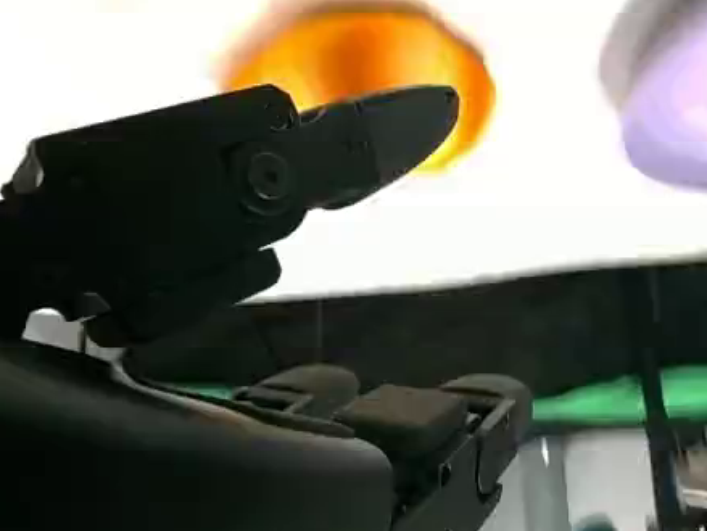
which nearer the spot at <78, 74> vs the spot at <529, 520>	the spot at <78, 74>
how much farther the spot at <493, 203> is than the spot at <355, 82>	6.3 inches
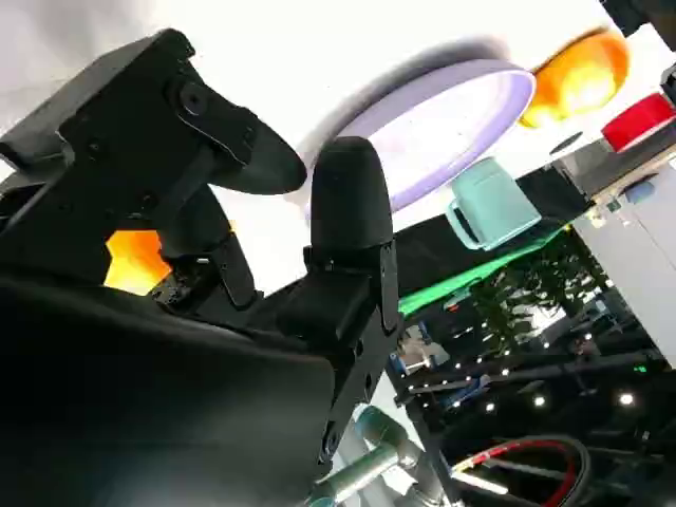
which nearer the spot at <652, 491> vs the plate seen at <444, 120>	the plate seen at <444, 120>
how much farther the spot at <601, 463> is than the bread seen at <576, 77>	126.5 inches
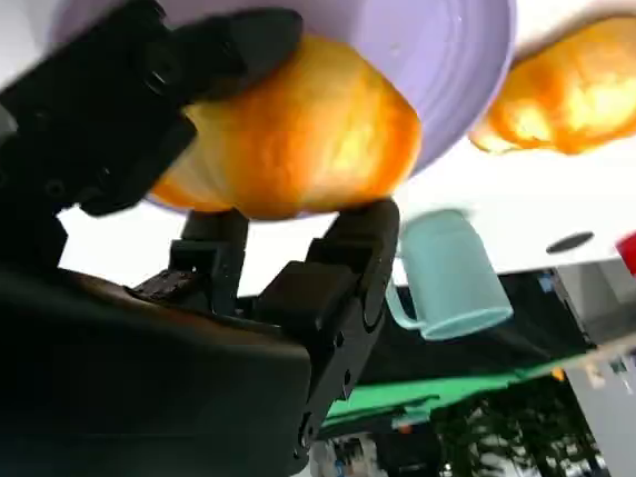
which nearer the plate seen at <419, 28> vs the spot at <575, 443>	the plate seen at <419, 28>
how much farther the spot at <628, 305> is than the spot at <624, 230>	42.8 inches
